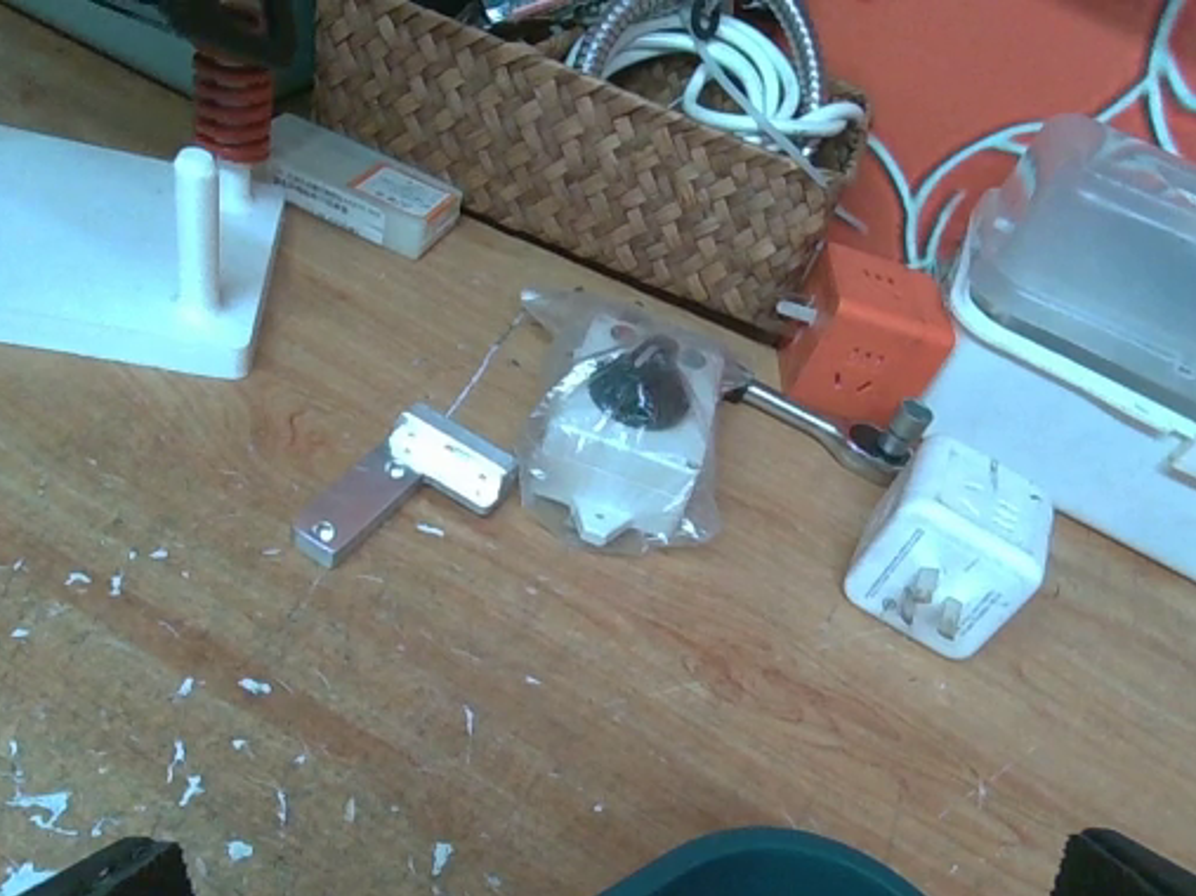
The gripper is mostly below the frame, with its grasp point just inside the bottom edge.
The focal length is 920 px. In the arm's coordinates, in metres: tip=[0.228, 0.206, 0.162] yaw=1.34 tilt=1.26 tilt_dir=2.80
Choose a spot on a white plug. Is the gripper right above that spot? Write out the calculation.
White plug: at (954, 552)
Going straight down, the gripper lands: below the picture
Error right in the picture ≈ 0.156 m
Error up in the picture ≈ 0.188 m
Picture right, in the arm's axes = (cos(yaw), sin(yaw)) = (cos(1.34), sin(1.34)) = (0.229, 0.973)
Picture up, in the arm's axes = (-sin(yaw), cos(yaw)) = (-0.973, 0.229)
Move = error right × picture right + error up × picture up = 0.156 × (0.229, 0.973) + 0.188 × (-0.973, 0.229) = (-0.147, 0.195) m
Target = tip + move = (0.228, 0.206) + (-0.147, 0.195) = (0.081, 0.401) m
Length of the move = √((-0.147)² + 0.195²) = 0.244 m
Lined up (within 0.02 m)? 0.244 ≥ 0.02, so no
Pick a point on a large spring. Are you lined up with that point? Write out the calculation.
Large spring: at (234, 93)
Going straight down, the gripper lands: below the picture
Error right in the picture ≈ -0.132 m
Error up in the picture ≈ 0.324 m
Picture right, in the arm's axes = (cos(yaw), sin(yaw)) = (cos(1.34), sin(1.34)) = (0.229, 0.973)
Picture up, in the arm's axes = (-sin(yaw), cos(yaw)) = (-0.973, 0.229)
Move = error right × picture right + error up × picture up = -0.132 × (0.229, 0.973) + 0.324 × (-0.973, 0.229) = (-0.345, -0.054) m
Target = tip + move = (0.228, 0.206) + (-0.345, -0.054) = (-0.117, 0.152) m
Length of the move = √((-0.345)² + (-0.054)²) = 0.349 m
Lined up (within 0.02 m)? 0.349 ≥ 0.02, so no
